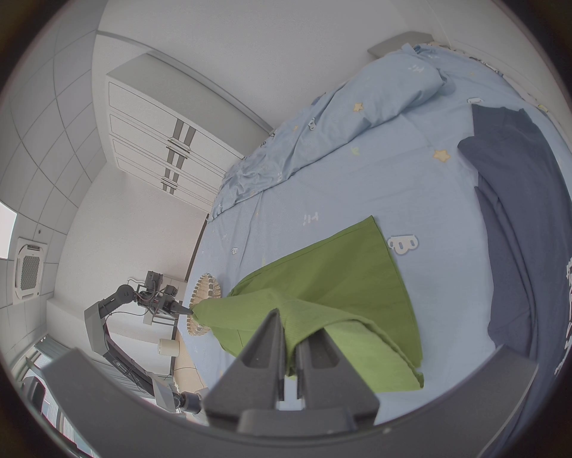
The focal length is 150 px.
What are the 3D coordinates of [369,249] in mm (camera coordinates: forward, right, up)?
(253, 150, -35)

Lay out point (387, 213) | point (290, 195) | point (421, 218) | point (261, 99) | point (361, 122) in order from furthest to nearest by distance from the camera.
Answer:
point (261, 99) > point (290, 195) > point (361, 122) > point (387, 213) > point (421, 218)

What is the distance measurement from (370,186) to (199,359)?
36.94 inches

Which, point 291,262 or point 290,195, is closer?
point 291,262

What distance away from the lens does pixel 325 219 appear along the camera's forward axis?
36.4 cm

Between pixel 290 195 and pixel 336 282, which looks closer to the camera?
pixel 336 282

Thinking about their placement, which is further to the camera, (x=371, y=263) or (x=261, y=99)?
(x=261, y=99)

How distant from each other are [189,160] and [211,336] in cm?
156.6

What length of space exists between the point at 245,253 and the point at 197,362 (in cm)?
60.6

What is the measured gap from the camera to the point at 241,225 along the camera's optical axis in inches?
28.04

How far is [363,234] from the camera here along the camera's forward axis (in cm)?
27.1

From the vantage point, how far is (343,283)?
261 millimetres

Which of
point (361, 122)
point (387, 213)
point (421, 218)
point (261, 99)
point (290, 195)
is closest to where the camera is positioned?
point (421, 218)

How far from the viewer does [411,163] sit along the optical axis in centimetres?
24.6

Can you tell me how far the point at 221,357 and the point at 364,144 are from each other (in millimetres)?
818

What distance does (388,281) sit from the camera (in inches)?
8.22

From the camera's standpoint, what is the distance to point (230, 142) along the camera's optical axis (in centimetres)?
115.7

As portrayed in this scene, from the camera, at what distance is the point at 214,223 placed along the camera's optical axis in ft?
3.742

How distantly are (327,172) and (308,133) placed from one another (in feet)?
0.648

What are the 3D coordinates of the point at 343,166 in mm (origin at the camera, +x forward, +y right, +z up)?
(388, 157, 171)

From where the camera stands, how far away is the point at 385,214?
25.8 cm

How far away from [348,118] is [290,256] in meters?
0.434

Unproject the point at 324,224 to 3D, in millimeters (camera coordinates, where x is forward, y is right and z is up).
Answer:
(360, 93, 14)
